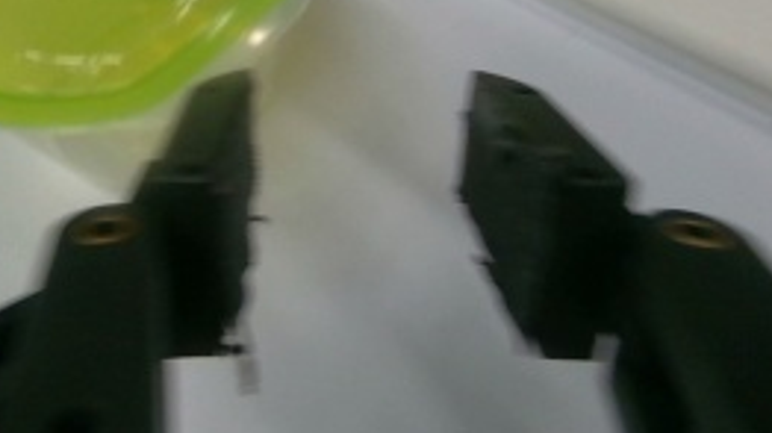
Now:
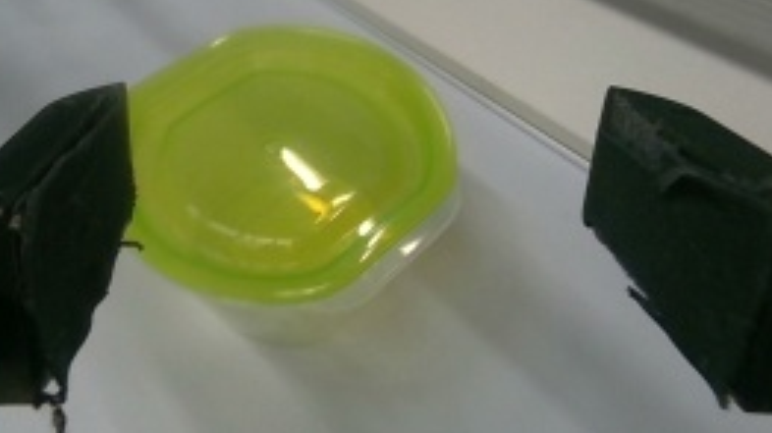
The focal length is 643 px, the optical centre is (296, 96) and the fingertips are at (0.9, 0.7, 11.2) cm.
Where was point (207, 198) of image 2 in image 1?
[22, 26]
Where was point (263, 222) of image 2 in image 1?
[87, 42]
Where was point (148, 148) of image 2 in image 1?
out of view
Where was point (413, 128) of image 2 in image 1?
out of view
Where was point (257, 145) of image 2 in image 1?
out of view
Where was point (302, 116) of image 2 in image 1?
out of view
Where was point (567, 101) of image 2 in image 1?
out of view
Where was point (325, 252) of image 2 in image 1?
[154, 64]
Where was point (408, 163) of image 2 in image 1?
out of view
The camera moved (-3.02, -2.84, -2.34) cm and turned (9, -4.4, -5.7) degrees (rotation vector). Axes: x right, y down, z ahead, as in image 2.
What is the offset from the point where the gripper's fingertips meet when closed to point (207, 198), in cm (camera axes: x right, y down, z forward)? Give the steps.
Match in image 1: (22, 26)
Lens distortion: small
Corrected for the turn = (22, 26) rotated by (-9, 4.4, 5.7) degrees = (83, 104)
Shift in x = 83 - 207 = -124 px
Pixels from centre = 83 - 296 = -213 px
Depth = (focal length * move right - pixels from centre * move ahead) / shift = (643 * (-3.02) - (-213) * (-2.34)) / (-124) = (-1941.86 - 498.42) / (-124) = -2440.28 / (-124) = 19.7 cm
Right of the camera = (x - centre x) * depth / focal length = (207 - 296) * 19.7 / 643 = -2.7 cm
Down from the camera = (y - centre y) * depth / focal length = (198 - 96) * 19.7 / 643 = 3.1 cm
Offset = (right, down, depth) - fingertips = (-2.7, 3.1, 19.7) - (0.9, 0.7, 11.2) = (-3.6, 2.4, 8.5) cm
Would the fingertips close on that exact spot? no
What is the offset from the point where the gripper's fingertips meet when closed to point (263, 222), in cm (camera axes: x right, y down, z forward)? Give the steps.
Match in image 1: (87, 42)
Lens distortion: small
Corrected for the turn = (87, 42) rotated by (-9, 4.4, 5.7) degrees = (142, 126)
Shift in x = 142 - 263 = -121 px
Pixels from centre = 142 - 296 = -154 px
Depth = (focal length * move right - pixels from centre * move ahead) / shift = (643 * (-3.02) - (-154) * (-2.34)) / (-121) = (-1941.86 - 360.36) / (-121) = -2302.22 / (-121) = 19.0 cm
Right of the camera = (x - centre x) * depth / focal length = (263 - 296) * 19.0 / 643 = -1.0 cm
Down from the camera = (y - centre y) * depth / focal length = (222 - 96) * 19.0 / 643 = 3.7 cm
Offset = (right, down, depth) - fingertips = (-1.0, 3.7, 19.0) - (0.9, 0.7, 11.2) = (-1.9, 3.0, 7.8) cm
Would the fingertips close on that exact spot? no
